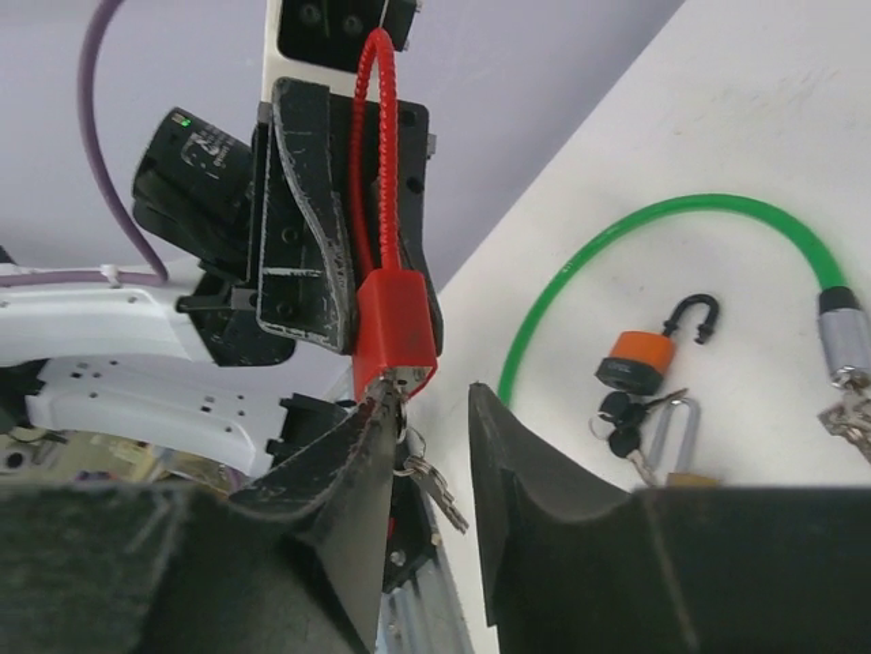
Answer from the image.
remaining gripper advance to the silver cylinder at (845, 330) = 4 in
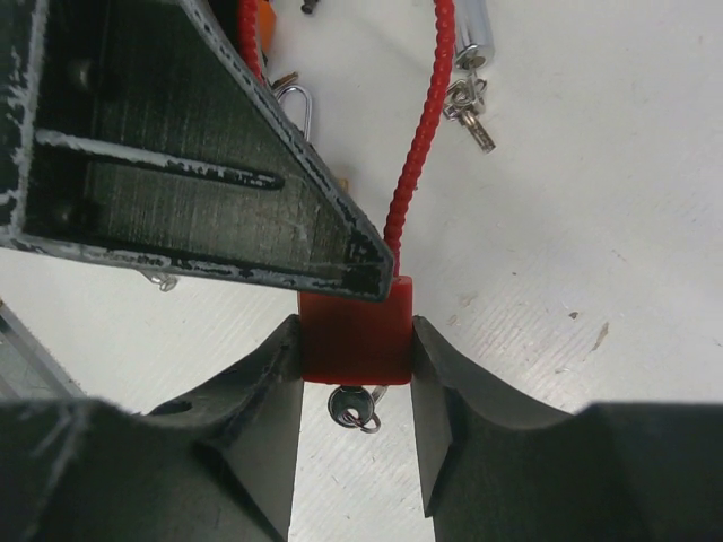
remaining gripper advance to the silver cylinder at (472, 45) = 5 in
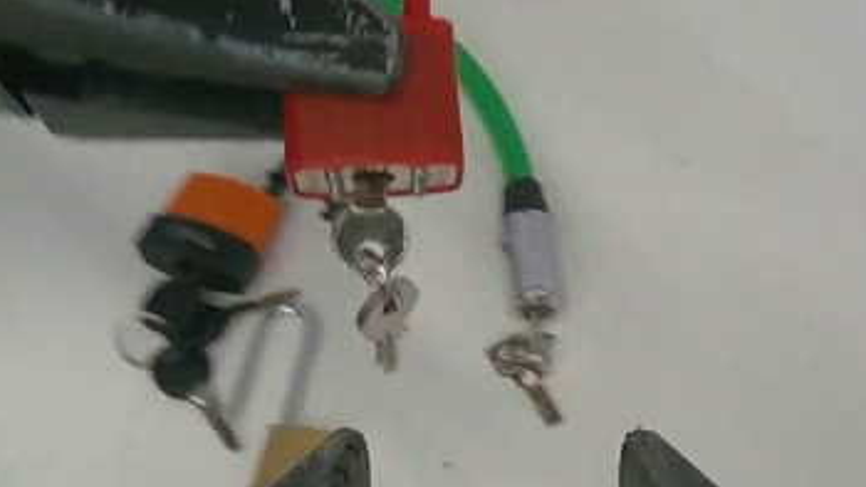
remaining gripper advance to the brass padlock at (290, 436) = 4 in
